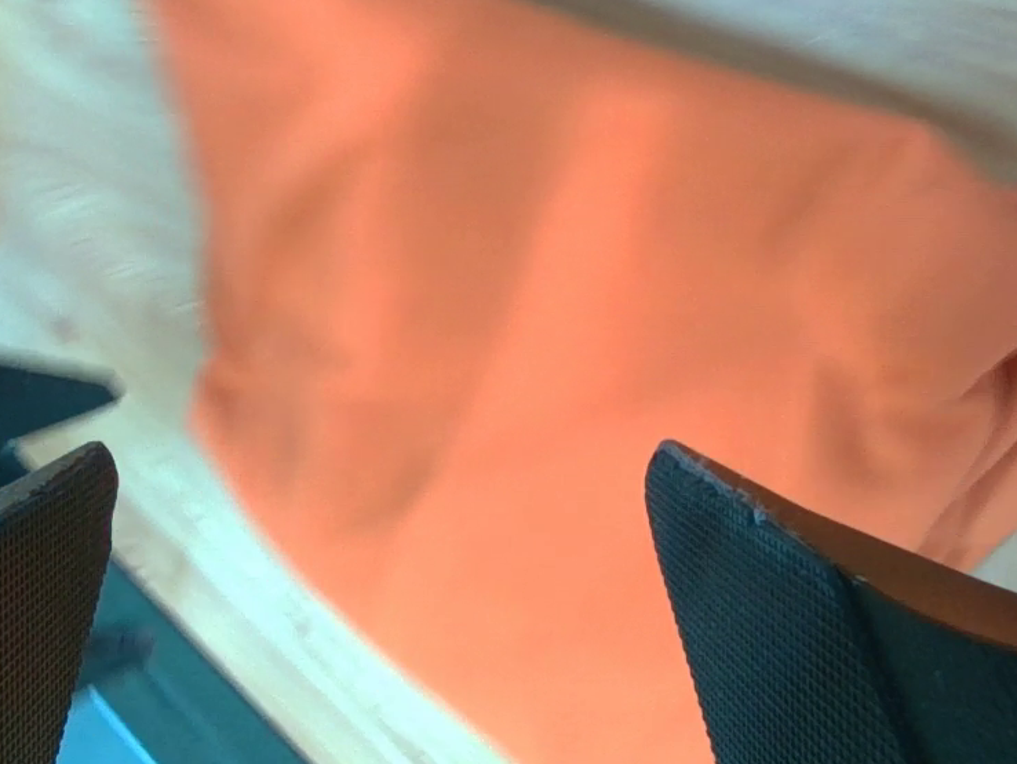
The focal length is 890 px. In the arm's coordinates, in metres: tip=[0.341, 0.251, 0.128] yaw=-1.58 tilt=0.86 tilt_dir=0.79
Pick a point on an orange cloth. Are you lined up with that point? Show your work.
Orange cloth: pixel (582, 248)
Where the gripper would land if lowered straight down: (604, 337)
Offset right in the image ≈ -0.004 m
Offset up in the image ≈ 0.021 m
Image right, in the arm's axes = (cos(yaw), sin(yaw)) = (cos(-1.58), sin(-1.58)) = (-0.009, -1.000)
Image up, in the arm's axes = (-sin(yaw), cos(yaw)) = (1.000, -0.009)
Move = offset right * image right + offset up * image up = -0.004 * (-0.009, -1.000) + 0.021 * (1.000, -0.009) = (0.021, 0.004) m
New position = tip + move = (0.341, 0.251) + (0.021, 0.004) = (0.362, 0.255) m
Distance to move = sqrt(0.021^2 + 0.004^2) = 0.021 m
Lined up (within 0.02 m)? 0.021 >= 0.02, so no
